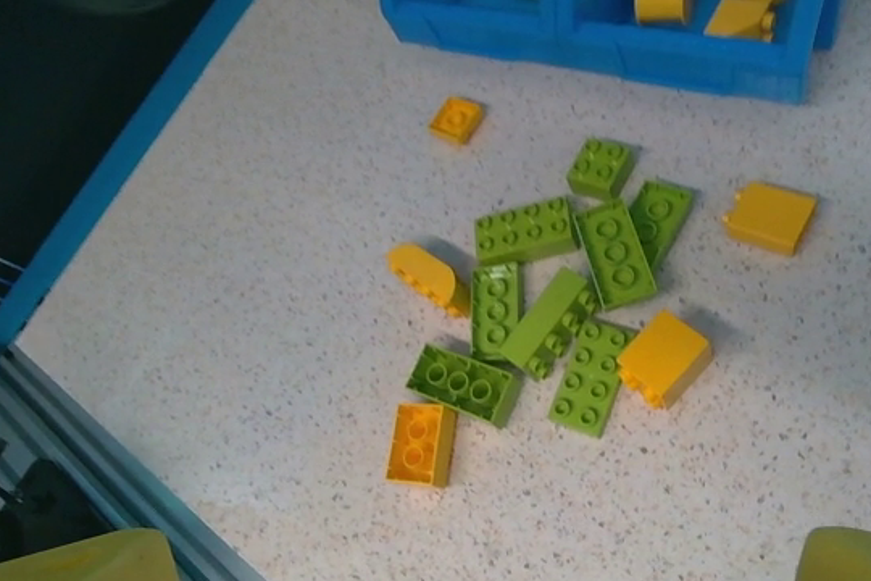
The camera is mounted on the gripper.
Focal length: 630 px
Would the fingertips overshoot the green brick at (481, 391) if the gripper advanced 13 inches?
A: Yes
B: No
A
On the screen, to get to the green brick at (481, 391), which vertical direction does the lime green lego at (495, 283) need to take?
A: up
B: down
B
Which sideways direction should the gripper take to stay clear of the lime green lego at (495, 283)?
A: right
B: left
B
